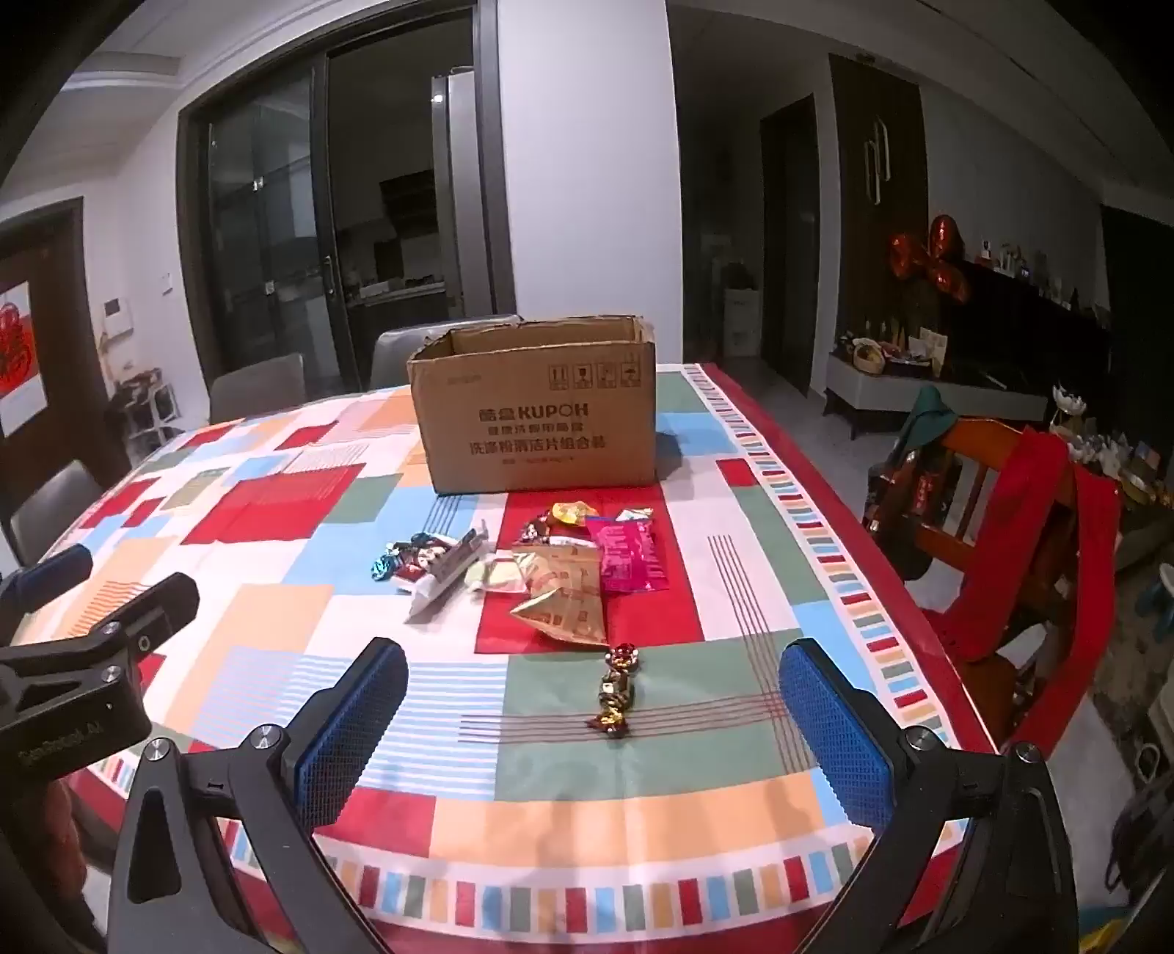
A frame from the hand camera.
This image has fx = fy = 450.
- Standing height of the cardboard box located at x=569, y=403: 148 millimetres.
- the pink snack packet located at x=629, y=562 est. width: 43 millimetres.
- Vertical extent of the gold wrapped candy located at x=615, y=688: 18 millimetres.
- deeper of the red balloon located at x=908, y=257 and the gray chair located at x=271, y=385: The red balloon.
